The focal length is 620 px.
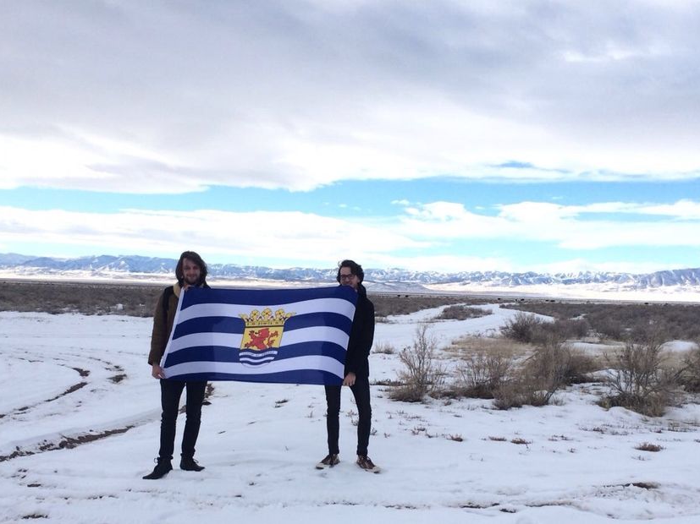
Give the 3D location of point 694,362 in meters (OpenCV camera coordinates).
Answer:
(6.96, 2.05, 12.73)

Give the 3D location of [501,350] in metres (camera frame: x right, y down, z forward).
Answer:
(4.19, 2.46, 17.28)

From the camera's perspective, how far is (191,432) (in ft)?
20.7

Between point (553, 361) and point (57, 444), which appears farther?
point (553, 361)

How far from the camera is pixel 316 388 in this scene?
40.4 ft

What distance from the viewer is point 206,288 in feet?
21.3

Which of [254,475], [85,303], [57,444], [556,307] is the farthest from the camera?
[556,307]

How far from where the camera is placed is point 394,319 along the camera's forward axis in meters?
38.2

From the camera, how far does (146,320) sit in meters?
29.8

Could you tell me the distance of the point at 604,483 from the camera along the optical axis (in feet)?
19.7

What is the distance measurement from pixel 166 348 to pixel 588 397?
26.3 feet

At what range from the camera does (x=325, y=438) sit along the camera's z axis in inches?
306

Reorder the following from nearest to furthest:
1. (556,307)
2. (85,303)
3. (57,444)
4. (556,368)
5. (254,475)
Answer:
(254,475) → (57,444) → (556,368) → (85,303) → (556,307)

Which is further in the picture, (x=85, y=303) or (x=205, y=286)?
(x=85, y=303)

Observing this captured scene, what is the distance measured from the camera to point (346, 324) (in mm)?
6498

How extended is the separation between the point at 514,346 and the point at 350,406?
37.1ft

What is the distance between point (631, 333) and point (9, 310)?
29.7 metres

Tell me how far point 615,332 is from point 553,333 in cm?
588

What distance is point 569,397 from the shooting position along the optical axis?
11.1m

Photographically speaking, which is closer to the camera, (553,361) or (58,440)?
(58,440)

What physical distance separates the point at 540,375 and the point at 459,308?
3438 cm

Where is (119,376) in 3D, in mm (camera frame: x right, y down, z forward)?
(-5271, 2628, 13969)

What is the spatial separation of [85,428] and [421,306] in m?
51.7
